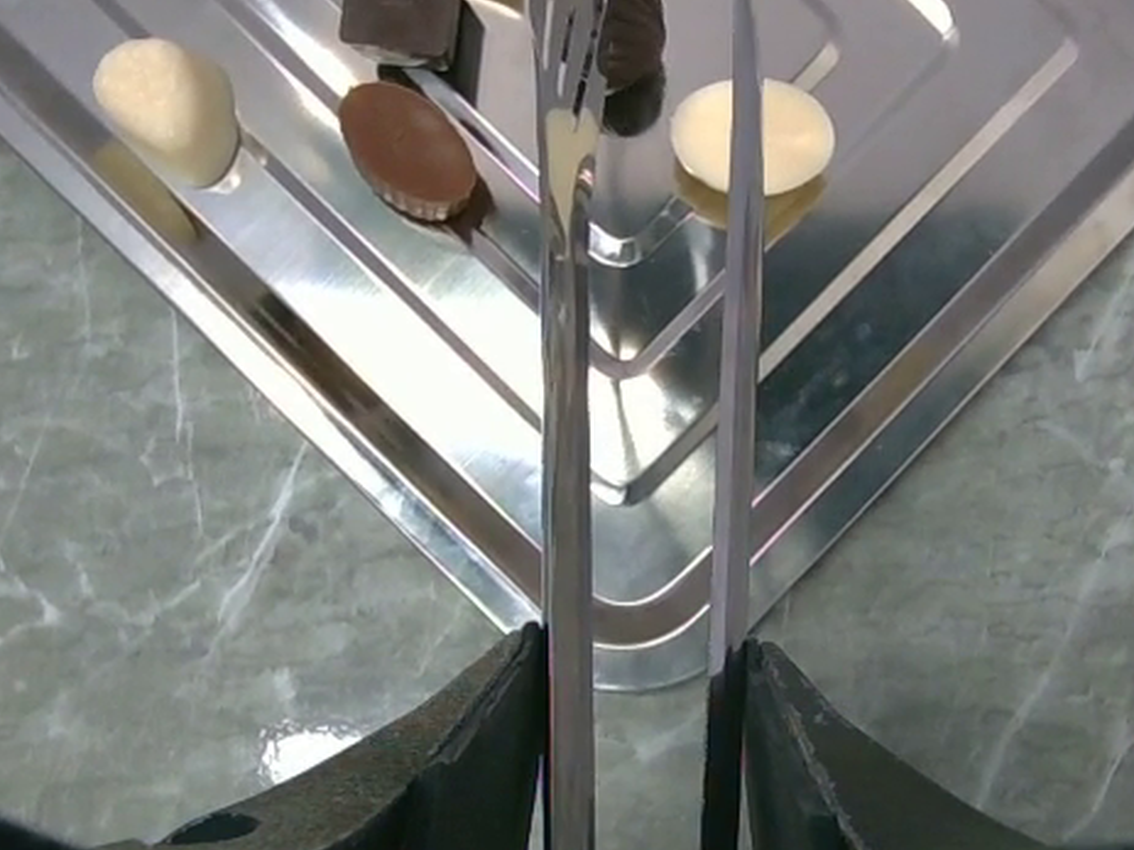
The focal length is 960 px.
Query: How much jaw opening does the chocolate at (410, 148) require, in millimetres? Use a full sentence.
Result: The real width of the chocolate at (410, 148) is roughly 25 mm.
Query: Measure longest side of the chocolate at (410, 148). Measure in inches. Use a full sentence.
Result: Physically, the chocolate at (410, 148) is about 1.5 in in length.
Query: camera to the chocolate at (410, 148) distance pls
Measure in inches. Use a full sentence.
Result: The chocolate at (410, 148) appears at a camera distance of 9.1 in.
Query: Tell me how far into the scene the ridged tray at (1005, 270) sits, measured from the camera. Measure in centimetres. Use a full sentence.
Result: From the viewpoint of this photo, the ridged tray at (1005, 270) is 24.7 cm away.
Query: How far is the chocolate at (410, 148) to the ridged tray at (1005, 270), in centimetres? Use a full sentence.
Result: The direct distance between the chocolate at (410, 148) and the ridged tray at (1005, 270) works out to 15.3 cm.
